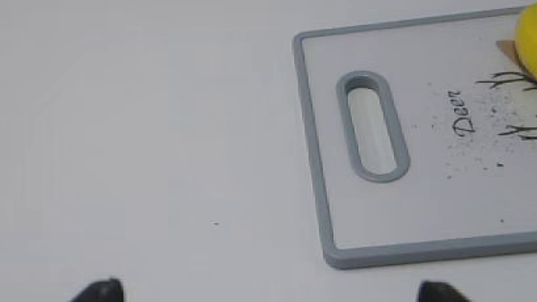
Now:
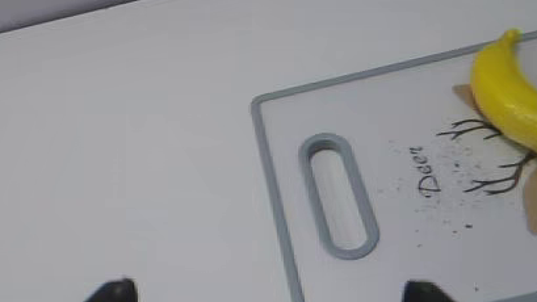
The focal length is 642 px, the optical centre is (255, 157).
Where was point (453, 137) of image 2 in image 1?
[492, 86]
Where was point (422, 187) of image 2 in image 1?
[456, 126]
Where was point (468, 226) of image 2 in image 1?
[499, 165]
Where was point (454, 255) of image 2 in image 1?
[483, 189]
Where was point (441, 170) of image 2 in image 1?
[478, 113]
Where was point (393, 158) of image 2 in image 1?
[430, 99]
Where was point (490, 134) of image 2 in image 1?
[530, 86]
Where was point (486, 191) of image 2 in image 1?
[521, 136]
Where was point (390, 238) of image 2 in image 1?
[421, 168]
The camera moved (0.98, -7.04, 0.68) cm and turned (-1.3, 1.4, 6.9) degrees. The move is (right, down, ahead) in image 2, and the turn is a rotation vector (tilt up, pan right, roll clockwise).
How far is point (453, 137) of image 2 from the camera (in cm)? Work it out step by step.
In image 1: (492, 86)
Lens distortion: small
Without the rotation = (492, 86) rotated by (1.3, -1.4, -6.9) degrees = (464, 45)
Parallax in y = 45 - 137 = -92 px
Pixels from centre = 45 - 157 = -112 px
Depth = (focal length * move down - pixels from centre * move ahead) / parallax = (642 * (-7.04) - (-112) * 0.68) / (-92) = (-4519.68 - (-76.16)) / (-92) = -4443.52 / (-92) = 48.3 cm
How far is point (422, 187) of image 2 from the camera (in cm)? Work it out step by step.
In image 1: (456, 126)
Lens distortion: small
Without the rotation = (456, 126) rotated by (1.3, -1.4, -6.9) degrees = (433, 89)
Parallax in y = 89 - 187 = -98 px
Pixels from centre = 89 - 157 = -68 px
Depth = (focal length * move down - pixels from centre * move ahead) / parallax = (642 * (-7.04) - (-68) * 0.68) / (-98) = (-4519.68 - (-46.24)) / (-98) = -4473.44 / (-98) = 45.6 cm
